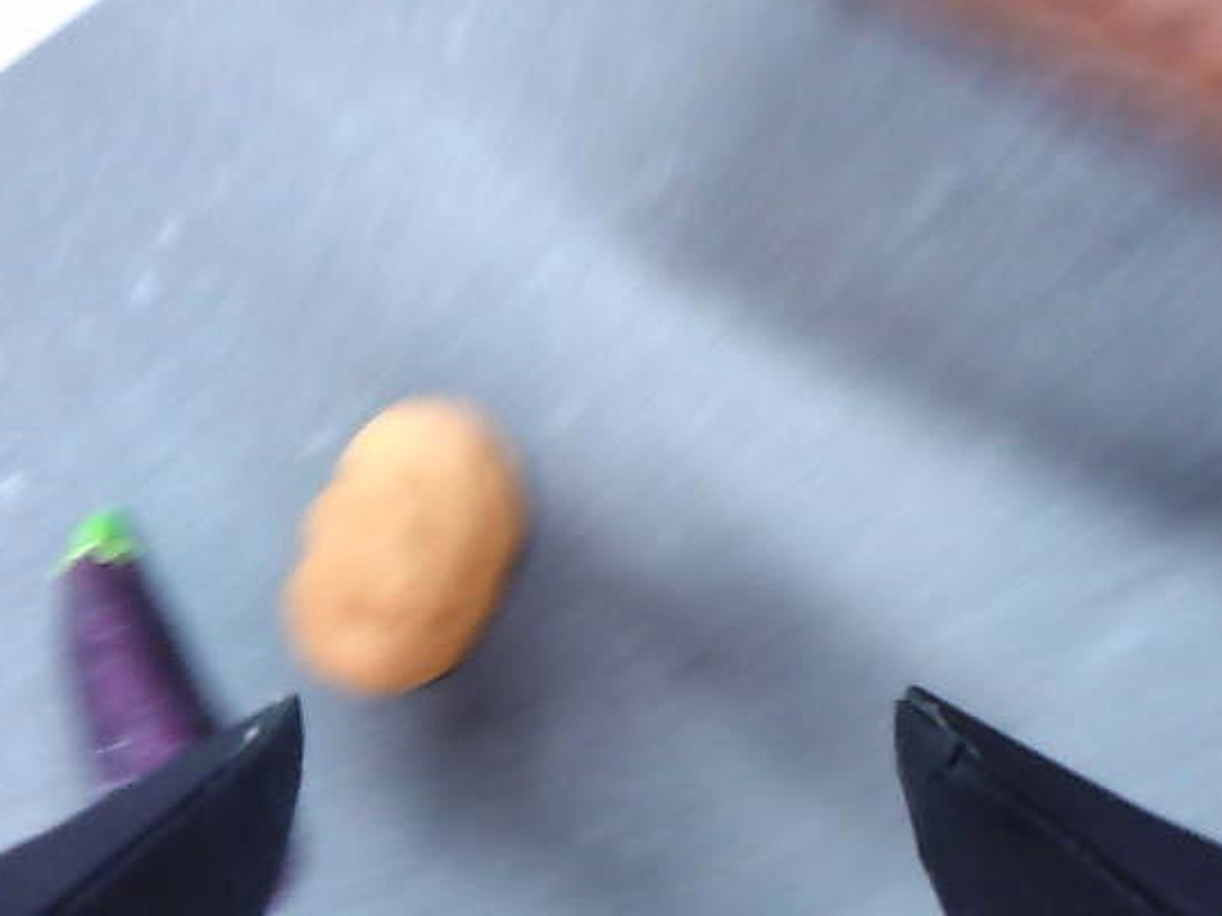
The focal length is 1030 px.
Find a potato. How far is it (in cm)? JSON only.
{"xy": [416, 527], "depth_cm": 30.4}
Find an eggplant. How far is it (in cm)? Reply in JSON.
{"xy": [143, 708], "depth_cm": 32.3}
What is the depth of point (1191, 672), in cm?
28.0
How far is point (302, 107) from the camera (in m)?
0.496
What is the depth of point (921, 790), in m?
0.110
